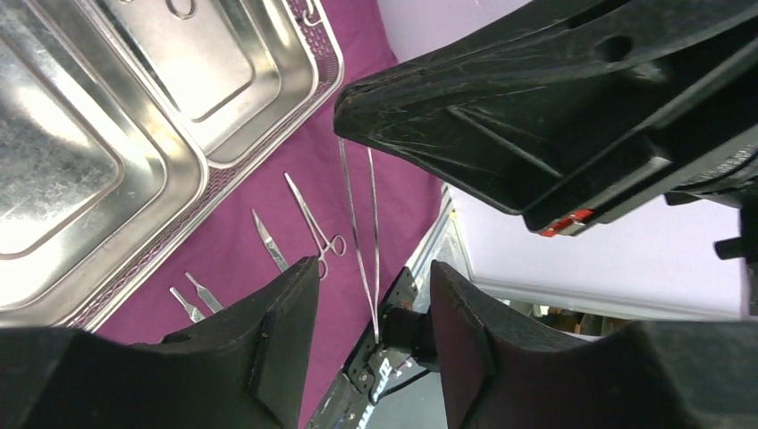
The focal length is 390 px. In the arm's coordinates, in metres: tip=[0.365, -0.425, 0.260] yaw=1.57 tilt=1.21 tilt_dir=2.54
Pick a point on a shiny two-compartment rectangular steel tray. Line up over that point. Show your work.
Shiny two-compartment rectangular steel tray: pixel (130, 133)
Going straight down, the gripper lands at: (138, 245)
Gap right in the image ≈ 0.010 m (as if seen from straight overhead; perspective puts the point's pixel left of the landing spot)
Gap up in the image ≈ 0.080 m
Image right, in the arm's axes = (cos(yaw), sin(yaw)) = (cos(1.57), sin(1.57)) = (0.001, 1.000)
Image up, in the arm's axes = (-sin(yaw), cos(yaw)) = (-1.000, 0.001)
Move = gap right × image right + gap up × image up = 0.010 × (0.001, 1.000) + 0.080 × (-1.000, 0.001) = (-0.080, 0.010) m
New position = tip + move = (0.365, -0.425) + (-0.080, 0.010) = (0.285, -0.415) m
Distance to move = √((-0.080)² + 0.010²) = 0.081 m
Already lined up (within 0.02 m)? 0.081 ≥ 0.02, so no
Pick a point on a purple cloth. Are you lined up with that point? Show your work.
Purple cloth: pixel (222, 254)
Going straight down, the gripper lands at: (138, 245)
Gap right in the image ≈ 0.095 m
Gap up in the image ≈ -0.015 m
Image right, in the arm's axes = (cos(yaw), sin(yaw)) = (cos(1.57), sin(1.57)) = (0.001, 1.000)
Image up, in the arm's axes = (-sin(yaw), cos(yaw)) = (-1.000, 0.001)
Move = gap right × image right + gap up × image up = 0.095 × (0.001, 1.000) + (-0.015) × (-1.000, 0.001) = (0.015, 0.095) m
New position = tip + move = (0.365, -0.425) + (0.015, 0.095) = (0.380, -0.330) m
Distance to move = √(0.015² + 0.095²) = 0.096 m
Lined up (within 0.02 m)? 0.096 ≥ 0.02, so no
